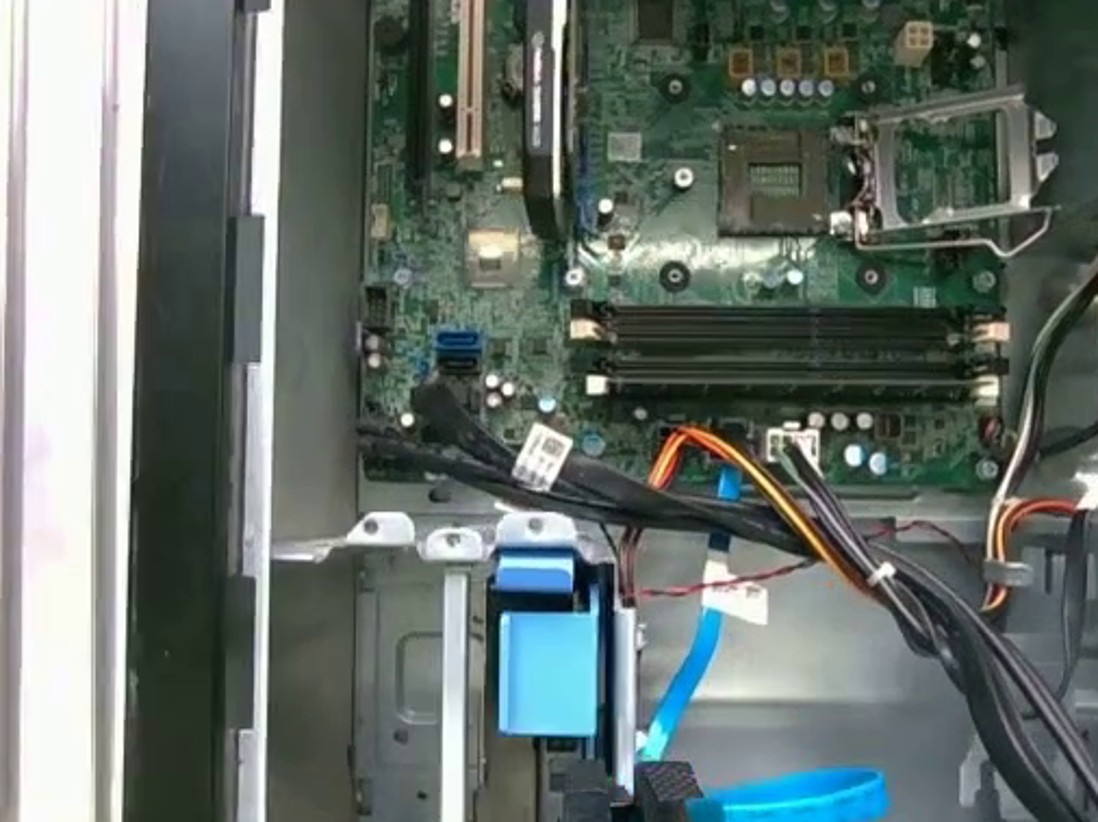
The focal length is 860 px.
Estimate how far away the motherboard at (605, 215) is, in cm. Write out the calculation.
Actual size ≈ 21.8 cm
Edges: (367, 215), (951, 215)
Size in the image = 951 − 367 = 584 px
Distance from the camera = focal length × actual size / size in the image = 860 × 21.8 / 584 = 32.1 cm
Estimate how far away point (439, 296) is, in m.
0.332
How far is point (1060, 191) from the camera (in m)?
0.300
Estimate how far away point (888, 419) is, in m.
0.319
